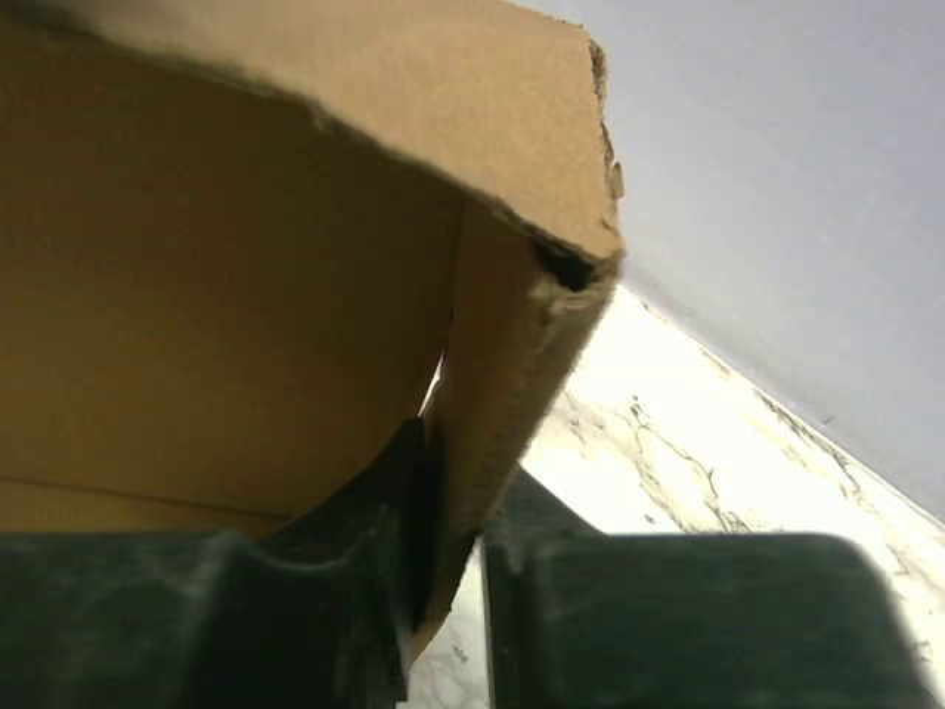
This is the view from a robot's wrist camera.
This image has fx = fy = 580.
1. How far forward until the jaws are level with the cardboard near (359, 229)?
about 1.4cm
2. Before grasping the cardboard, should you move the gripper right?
no
